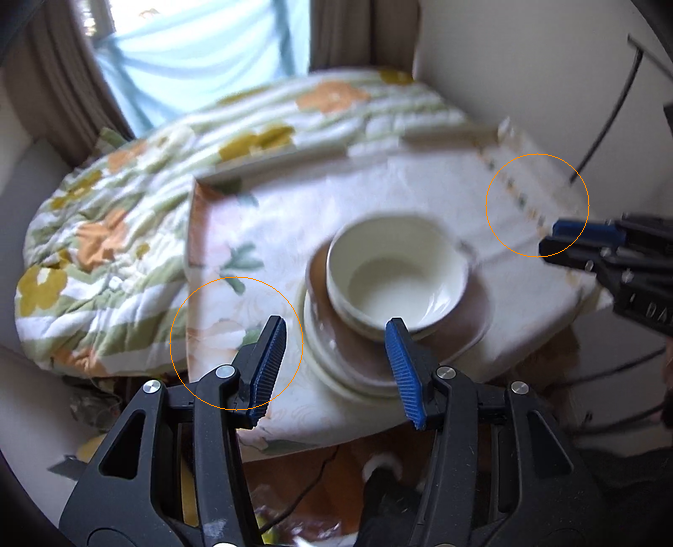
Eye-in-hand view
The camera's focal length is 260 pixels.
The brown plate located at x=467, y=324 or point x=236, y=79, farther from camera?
point x=236, y=79
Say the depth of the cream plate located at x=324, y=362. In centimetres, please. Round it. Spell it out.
twenty-one centimetres
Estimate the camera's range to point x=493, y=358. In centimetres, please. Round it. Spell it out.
twenty-three centimetres
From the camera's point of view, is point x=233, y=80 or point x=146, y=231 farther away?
point x=233, y=80
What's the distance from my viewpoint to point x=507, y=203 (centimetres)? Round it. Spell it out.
thirty-five centimetres
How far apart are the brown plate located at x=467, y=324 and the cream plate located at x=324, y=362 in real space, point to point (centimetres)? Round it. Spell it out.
twelve centimetres
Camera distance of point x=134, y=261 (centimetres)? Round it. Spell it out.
fifty-four centimetres
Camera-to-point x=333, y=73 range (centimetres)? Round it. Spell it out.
ninety-five centimetres
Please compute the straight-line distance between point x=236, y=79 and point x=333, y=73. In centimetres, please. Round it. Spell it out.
fifty-three centimetres
